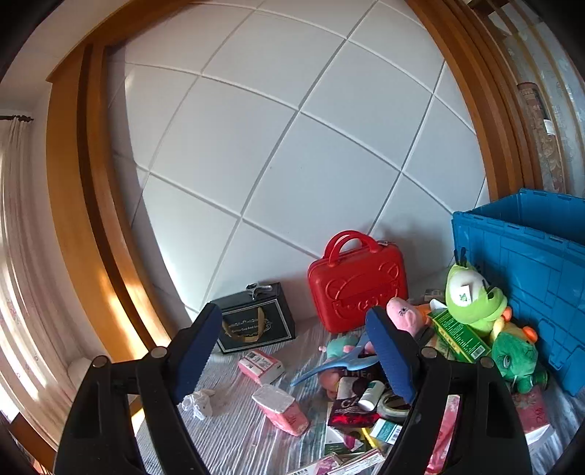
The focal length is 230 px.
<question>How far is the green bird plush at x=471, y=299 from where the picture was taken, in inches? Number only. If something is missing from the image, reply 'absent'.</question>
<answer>11.5</answer>
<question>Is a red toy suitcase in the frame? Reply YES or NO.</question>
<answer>YES.</answer>
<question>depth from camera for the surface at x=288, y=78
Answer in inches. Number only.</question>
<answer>24.9</answer>
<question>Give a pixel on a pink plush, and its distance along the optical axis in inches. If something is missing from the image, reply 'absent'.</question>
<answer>x=406, y=318, 17.3 in</answer>
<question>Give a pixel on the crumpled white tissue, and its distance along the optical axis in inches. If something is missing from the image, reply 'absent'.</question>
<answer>x=199, y=402, 18.6 in</answer>
